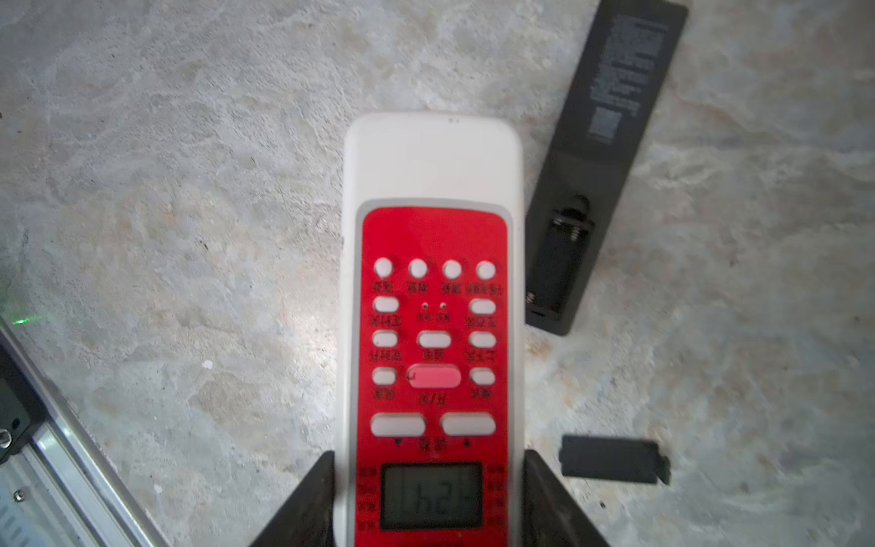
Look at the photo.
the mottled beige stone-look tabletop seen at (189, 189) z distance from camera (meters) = 0.229
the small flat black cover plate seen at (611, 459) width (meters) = 0.025
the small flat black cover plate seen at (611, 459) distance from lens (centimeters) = 18.6
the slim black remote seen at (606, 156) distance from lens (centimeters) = 16.9
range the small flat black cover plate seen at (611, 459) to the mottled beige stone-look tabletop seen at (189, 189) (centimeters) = 33.6
